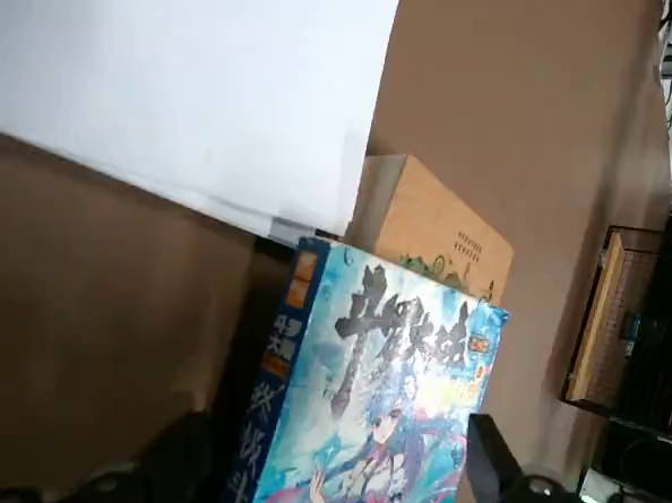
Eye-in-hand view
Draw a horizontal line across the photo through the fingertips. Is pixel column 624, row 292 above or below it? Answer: Above.
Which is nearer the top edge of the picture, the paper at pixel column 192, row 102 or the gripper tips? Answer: The paper at pixel column 192, row 102.
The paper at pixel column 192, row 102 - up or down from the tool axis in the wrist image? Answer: Up.
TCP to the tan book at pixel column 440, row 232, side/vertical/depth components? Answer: Right by 45 mm; up by 65 mm; forward by 72 mm.
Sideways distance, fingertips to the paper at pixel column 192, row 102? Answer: Left by 39 mm.
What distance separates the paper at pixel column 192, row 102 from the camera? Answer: 123 mm.
